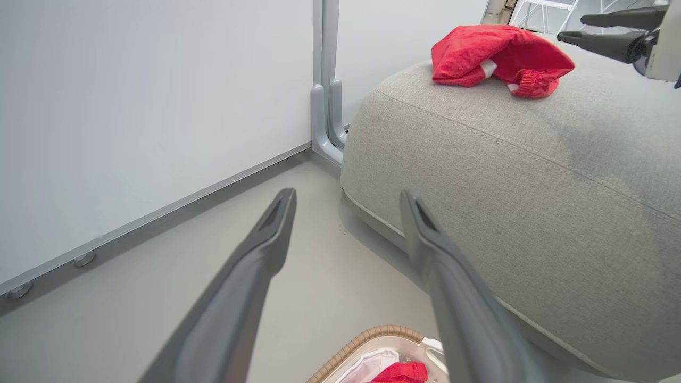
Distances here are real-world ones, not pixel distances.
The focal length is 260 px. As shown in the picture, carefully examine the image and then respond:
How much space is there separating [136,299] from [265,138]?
0.393 meters

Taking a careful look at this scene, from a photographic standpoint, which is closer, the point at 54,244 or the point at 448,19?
the point at 54,244

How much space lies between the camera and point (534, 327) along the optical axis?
1.130ft

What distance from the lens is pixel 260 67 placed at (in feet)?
1.681

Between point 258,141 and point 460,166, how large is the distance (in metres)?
0.437

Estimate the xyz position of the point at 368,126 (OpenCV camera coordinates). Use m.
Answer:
(0.047, -0.093, 0.429)

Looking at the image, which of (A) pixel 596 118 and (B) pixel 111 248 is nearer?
(A) pixel 596 118

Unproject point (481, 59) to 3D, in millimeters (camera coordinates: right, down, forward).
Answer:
(195, -171, 355)

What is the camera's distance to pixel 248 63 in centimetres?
49.0

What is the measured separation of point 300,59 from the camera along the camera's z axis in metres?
0.573

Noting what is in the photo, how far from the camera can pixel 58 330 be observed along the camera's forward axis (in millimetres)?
372

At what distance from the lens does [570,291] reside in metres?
0.295

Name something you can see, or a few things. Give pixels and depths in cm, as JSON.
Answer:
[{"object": "grey post", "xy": [326, 96], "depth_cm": 68.6}, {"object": "grey seat", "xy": [532, 175], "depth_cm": 30.1}]

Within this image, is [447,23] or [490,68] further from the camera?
[447,23]

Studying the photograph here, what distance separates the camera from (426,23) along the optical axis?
0.845 metres

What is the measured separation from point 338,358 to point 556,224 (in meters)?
0.283

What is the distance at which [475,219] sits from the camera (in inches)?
13.60

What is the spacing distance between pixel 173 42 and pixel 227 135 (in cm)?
18.9
